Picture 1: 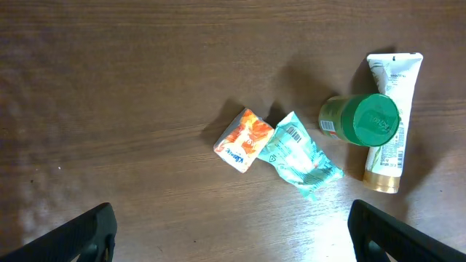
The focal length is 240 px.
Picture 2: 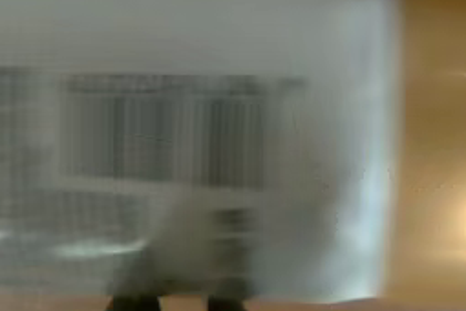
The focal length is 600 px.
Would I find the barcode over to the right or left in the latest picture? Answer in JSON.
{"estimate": "left"}
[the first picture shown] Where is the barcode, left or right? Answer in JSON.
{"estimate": "right"}
